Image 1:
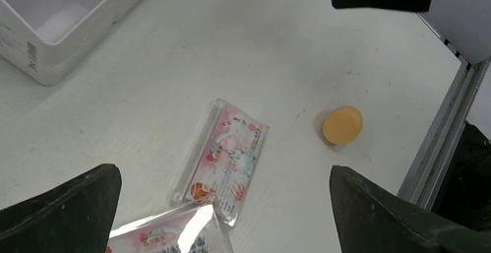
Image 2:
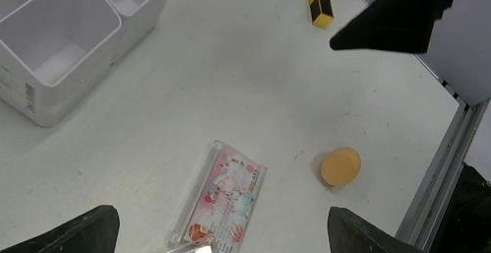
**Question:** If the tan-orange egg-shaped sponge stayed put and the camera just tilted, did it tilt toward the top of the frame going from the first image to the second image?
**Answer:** yes

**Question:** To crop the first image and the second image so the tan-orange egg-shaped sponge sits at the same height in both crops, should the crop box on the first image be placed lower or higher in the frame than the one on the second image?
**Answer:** higher

